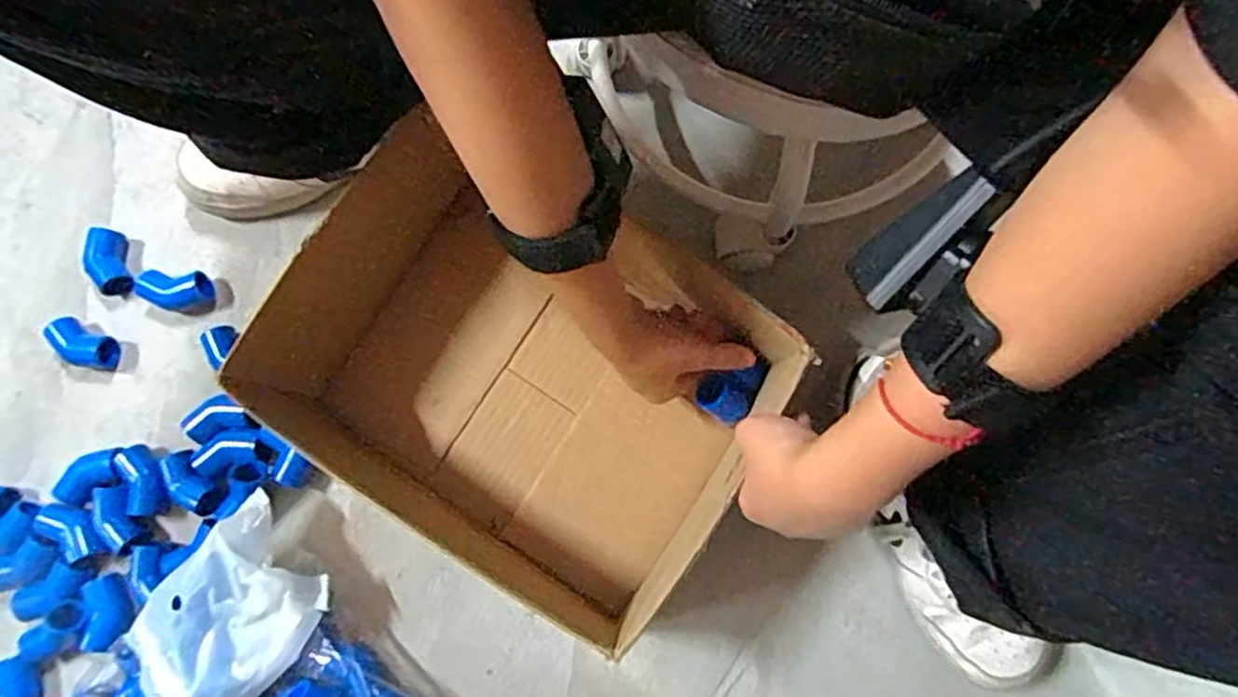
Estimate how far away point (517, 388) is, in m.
0.450
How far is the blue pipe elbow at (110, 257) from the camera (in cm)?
60.8
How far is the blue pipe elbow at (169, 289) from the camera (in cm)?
59.2
